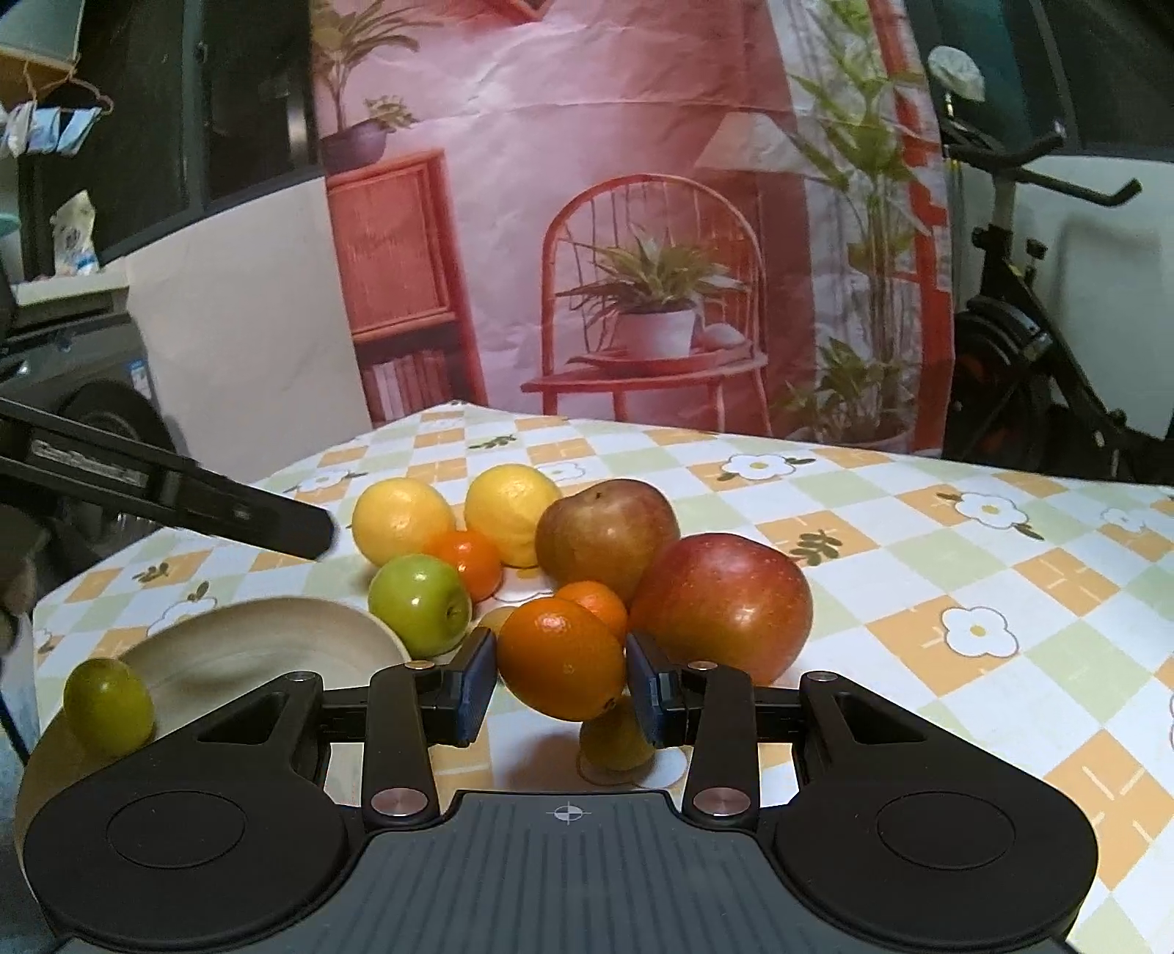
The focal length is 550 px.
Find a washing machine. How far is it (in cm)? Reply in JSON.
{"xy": [108, 376], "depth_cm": 88.1}
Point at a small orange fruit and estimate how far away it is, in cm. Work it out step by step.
Pixel: (560, 660)
Edge pixels: (510, 617), (612, 704)
Span in pixels = √((612 - 510)² + (704 - 617)²) = 134 px
Physical span ≈ 3.5 cm
Distance = focal length · physical span / span in pixels = 550 · 3.5 / 134 = 14.4 cm
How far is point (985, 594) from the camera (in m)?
0.210
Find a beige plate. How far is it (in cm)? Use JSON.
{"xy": [230, 650], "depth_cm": 23.4}
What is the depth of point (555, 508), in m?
0.245
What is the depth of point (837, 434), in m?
1.034
